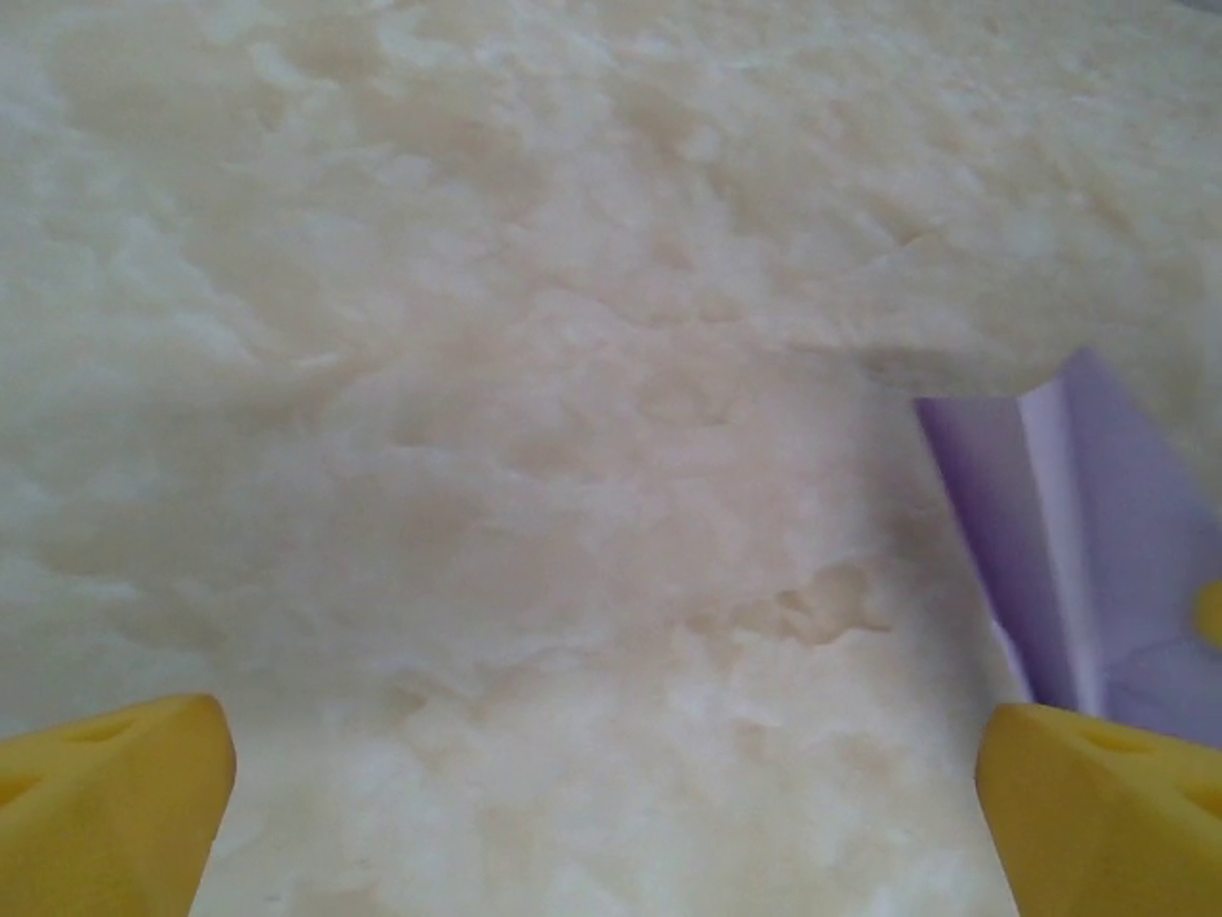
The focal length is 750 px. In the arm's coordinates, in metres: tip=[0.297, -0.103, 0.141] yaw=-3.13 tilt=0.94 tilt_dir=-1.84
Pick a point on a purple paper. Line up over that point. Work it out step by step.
Purple paper: pixel (1093, 533)
Spot straight below the gripper: (433, 777)
Gap right in the image ≈ 0.202 m
Gap up in the image ≈ 0.077 m
Image right, in the arm's axes = (cos(yaw), sin(yaw)) = (cos(-3.13), sin(-3.13)) = (-1.000, -0.012)
Image up, in the arm's axes = (-sin(yaw), cos(yaw)) = (0.012, -1.000)
Move = gap right × image right + gap up × image up = 0.202 × (-1.000, -0.012) + 0.077 × (0.012, -1.000) = (-0.201, -0.079) m
Goal = tip + move = (0.297, -0.103) + (-0.201, -0.079) = (0.096, -0.182) m
Length of the move = √((-0.201)² + (-0.079)²) = 0.216 m
Lined up before the move (within 0.02 m)? 0.216 ≥ 0.02, so no
